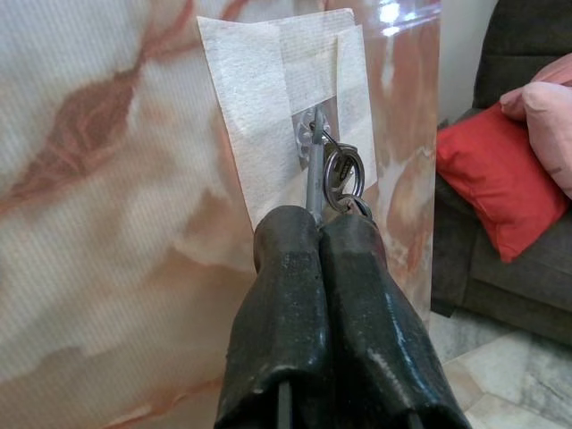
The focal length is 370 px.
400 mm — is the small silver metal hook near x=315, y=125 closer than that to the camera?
yep

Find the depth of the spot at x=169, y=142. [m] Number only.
0.111

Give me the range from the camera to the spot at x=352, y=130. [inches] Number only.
7.4

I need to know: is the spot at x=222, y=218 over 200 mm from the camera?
nope

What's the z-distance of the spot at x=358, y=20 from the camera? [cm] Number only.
17.6

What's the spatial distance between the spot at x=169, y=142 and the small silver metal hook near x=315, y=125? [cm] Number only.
6.8

